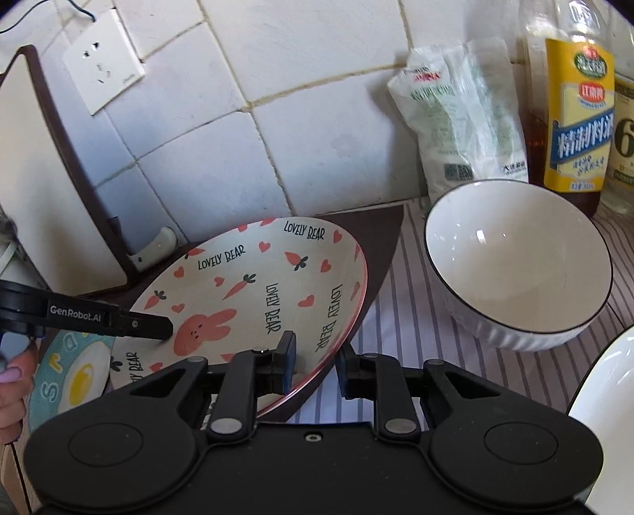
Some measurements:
<question>whats closer to the camera the point at (535, 360) or the white bag
Reply in plain English.</question>
<answer>The point at (535, 360) is nearer the lens.</answer>
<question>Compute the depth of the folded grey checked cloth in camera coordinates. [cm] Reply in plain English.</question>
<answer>This image doesn't seem to have a folded grey checked cloth in it.</answer>
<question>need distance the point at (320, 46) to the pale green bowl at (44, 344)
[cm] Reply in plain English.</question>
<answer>This photo doesn't show any pale green bowl.</answer>
<question>Point to the white ribbed bowl, then give the depth in cm.</question>
<answer>(519, 269), 16.3 centimeters</answer>
<question>How far into the scene is the point at (102, 363), counting from the camera? [cm] Reply in plain English.</question>
<answer>That's 24.3 centimeters.</answer>
